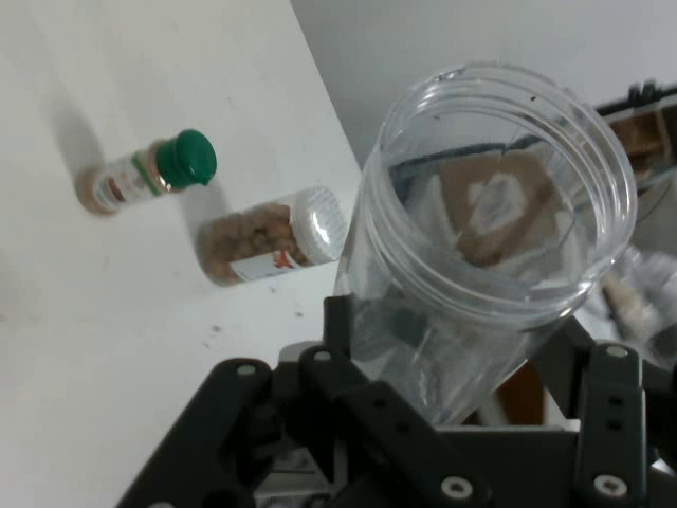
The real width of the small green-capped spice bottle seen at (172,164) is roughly 0.03 metres.
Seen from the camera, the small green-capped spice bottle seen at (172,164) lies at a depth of 0.42 metres.
